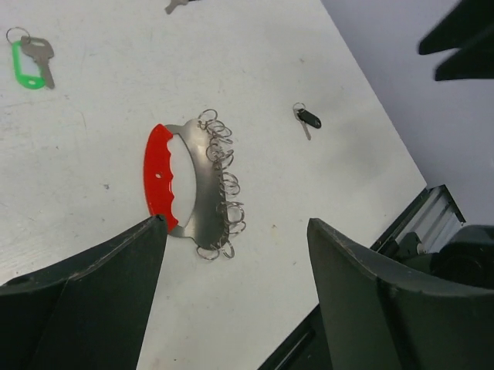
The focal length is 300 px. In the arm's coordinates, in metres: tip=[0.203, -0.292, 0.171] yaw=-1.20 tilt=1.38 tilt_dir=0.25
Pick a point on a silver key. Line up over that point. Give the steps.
Silver key: pixel (36, 48)
Where the gripper would land: (142, 271)
Offset right in the image ~ -0.132 m
Offset up in the image ~ 0.185 m
Image right, in the arm's axes = (cos(yaw), sin(yaw)) = (cos(-1.20), sin(-1.20)) = (0.362, -0.932)
Image up, in the arm's axes = (-sin(yaw), cos(yaw)) = (0.932, 0.362)
Move = offset right * image right + offset up * image up = -0.132 * (0.362, -0.932) + 0.185 * (0.932, 0.362) = (0.125, 0.190) m
New position = tip + move = (0.203, -0.292) + (0.125, 0.190) = (0.328, -0.102) m
Distance to move = sqrt(0.125**2 + 0.190**2) = 0.227 m
Already lined up (within 0.02 m)? 0.227 >= 0.02, so no
